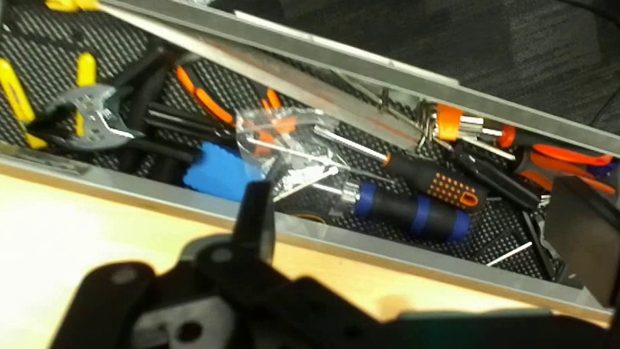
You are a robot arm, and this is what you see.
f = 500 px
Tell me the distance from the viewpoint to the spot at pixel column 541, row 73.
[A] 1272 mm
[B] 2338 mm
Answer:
[A] 1272 mm
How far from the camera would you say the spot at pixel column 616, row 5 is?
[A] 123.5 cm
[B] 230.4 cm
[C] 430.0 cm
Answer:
[A] 123.5 cm
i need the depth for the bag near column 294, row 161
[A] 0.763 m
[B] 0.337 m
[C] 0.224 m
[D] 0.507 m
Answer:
[D] 0.507 m
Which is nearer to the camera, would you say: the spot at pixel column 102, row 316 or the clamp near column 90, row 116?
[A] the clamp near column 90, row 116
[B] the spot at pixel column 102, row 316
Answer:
[B] the spot at pixel column 102, row 316
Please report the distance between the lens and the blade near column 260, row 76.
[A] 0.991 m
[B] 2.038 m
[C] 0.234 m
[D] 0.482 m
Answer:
[D] 0.482 m
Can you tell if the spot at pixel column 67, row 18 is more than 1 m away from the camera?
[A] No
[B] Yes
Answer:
[A] No
